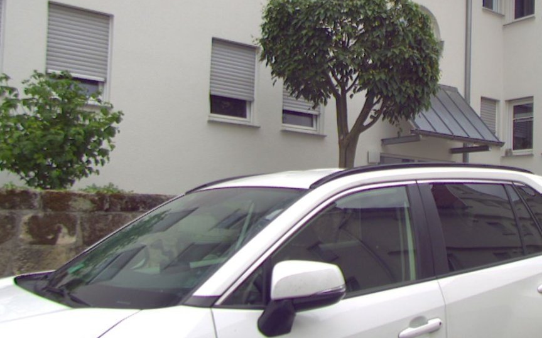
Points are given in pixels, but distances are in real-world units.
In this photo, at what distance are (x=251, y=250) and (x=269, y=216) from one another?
1.49 metres

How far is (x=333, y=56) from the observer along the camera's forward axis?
7878 mm

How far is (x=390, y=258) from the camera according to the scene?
13.9ft

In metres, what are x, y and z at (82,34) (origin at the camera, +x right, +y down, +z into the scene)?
(-2.49, -1.72, 8.62)

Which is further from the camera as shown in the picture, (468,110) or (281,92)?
(468,110)

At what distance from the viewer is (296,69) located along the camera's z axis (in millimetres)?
8370

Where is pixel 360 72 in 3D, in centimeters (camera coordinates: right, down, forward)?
(115, -118, 786)

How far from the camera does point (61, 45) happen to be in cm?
844

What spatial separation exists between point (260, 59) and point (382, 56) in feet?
8.61

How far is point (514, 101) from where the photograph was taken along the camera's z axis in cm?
1302

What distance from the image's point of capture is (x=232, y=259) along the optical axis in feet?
12.5

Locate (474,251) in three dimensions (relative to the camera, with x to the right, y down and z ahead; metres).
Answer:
(1.23, 0.48, 3.65)

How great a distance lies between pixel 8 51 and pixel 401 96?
4951 millimetres

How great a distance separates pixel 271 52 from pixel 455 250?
564cm

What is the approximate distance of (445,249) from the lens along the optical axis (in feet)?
12.6

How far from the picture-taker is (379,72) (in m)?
7.77

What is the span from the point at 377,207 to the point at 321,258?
107cm

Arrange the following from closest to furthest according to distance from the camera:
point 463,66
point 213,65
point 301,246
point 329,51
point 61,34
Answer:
point 301,246, point 329,51, point 61,34, point 213,65, point 463,66

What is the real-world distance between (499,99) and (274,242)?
1056cm

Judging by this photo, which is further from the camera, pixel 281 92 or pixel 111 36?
pixel 281 92

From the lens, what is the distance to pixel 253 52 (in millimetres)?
9846

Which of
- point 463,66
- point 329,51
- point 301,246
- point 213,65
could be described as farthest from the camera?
point 463,66
